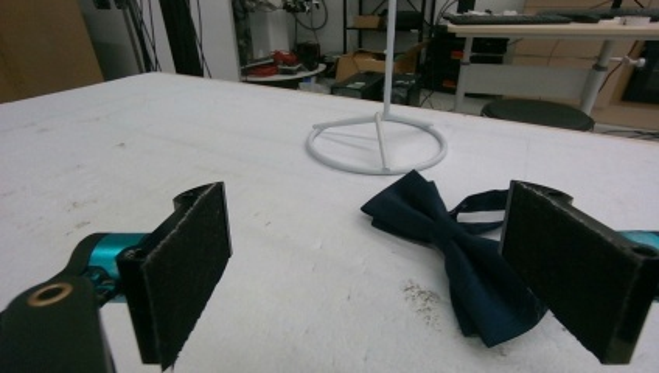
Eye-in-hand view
Estimate depth: the spot at [378, 289].
~0.177 metres.
Relative to the camera, is the spot at [439, 84] farther off than the spot at [129, 188]? Answer yes or no.
Yes.
How far from the camera would you say the spot at [491, 25] is?
~1.159 metres.
Find the real distance, not the image one, between the spot at [129, 188] and the spot at [238, 297].
~0.158 metres.
How far is the spot at [238, 297] from me, looking through this camera?
~0.174 metres.
Given the spot at [583, 16] and the spot at [423, 235], return the one farther from the camera.
The spot at [583, 16].
